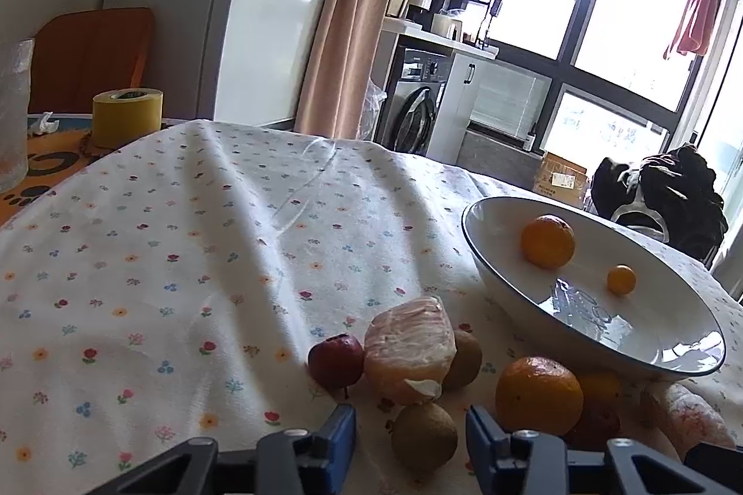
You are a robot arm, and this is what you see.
If you subtract the horizontal image position of the yellow tape roll at pixel x=125, y=117 from that of the red fruit at pixel x=334, y=363, measured from the left edge, is the result positive?
Answer:
Yes
If the yellow tape roll at pixel x=125, y=117 is tapped gently on its right side as the camera sees it, so it shifts a bit, are the red fruit at pixel x=334, y=363 and the yellow tape roll at pixel x=125, y=117 further apart or closer together afterwards?
Answer:
Further apart
If this image were a map with north pointing up, which of the small brown round fruit at pixel x=422, y=431 or the yellow tape roll at pixel x=125, y=117 would lie further north?
Answer:
The yellow tape roll
If you cropped rows off the bottom of the photo one at a time, which of the yellow tape roll at pixel x=125, y=117 or the peeled pink pomelo segment at pixel x=409, y=341 would disappear first?
Answer:
The peeled pink pomelo segment
Suppose a radar at the camera lens pinged once. Would the echo off the yellow tape roll at pixel x=125, y=117 arrive after the echo off the small brown round fruit at pixel x=422, y=431?
Answer:
Yes
